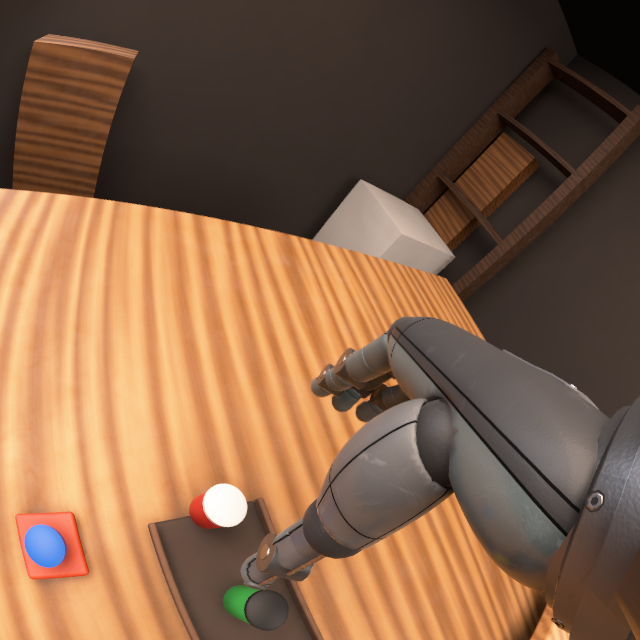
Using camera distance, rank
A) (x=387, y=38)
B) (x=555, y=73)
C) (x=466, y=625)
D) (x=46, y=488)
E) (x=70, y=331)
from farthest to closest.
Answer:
1. (x=555, y=73)
2. (x=387, y=38)
3. (x=466, y=625)
4. (x=70, y=331)
5. (x=46, y=488)

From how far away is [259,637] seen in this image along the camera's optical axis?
0.206m

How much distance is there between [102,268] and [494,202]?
2.289 meters

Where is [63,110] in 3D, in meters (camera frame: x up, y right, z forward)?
(0.764, -0.936, 0.748)

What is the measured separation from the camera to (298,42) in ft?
3.579

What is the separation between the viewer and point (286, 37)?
1053mm

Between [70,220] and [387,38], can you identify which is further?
[387,38]

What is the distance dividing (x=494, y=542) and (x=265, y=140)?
70.24 inches

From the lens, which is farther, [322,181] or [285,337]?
[322,181]

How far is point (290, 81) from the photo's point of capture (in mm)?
1259

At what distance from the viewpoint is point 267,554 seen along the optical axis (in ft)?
0.377

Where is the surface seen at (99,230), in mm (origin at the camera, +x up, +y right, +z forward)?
(134, -331, 399)

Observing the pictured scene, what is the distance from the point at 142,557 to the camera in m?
0.213

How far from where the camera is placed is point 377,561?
34.1 cm

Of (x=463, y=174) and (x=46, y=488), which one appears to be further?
(x=463, y=174)

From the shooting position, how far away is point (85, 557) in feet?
0.591

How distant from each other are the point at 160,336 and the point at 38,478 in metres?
0.226

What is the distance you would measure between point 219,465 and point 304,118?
1663 millimetres

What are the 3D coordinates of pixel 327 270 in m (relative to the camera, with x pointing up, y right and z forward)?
(0.106, 0.016, 0.693)

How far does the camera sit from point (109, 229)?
41.2cm

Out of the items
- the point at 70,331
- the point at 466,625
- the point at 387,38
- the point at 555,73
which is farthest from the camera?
the point at 555,73

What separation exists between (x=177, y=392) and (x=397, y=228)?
1.527 meters

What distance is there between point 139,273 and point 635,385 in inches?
92.69
